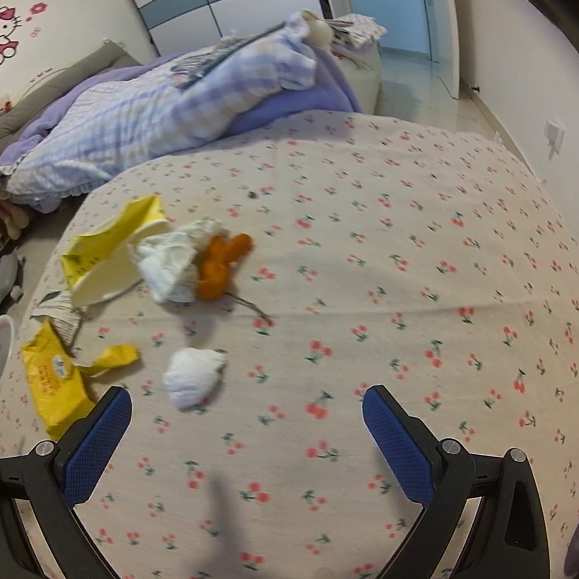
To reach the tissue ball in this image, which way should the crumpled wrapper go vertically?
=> Down.
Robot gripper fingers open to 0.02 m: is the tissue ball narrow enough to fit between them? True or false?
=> False.
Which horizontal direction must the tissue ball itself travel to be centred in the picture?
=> Right.
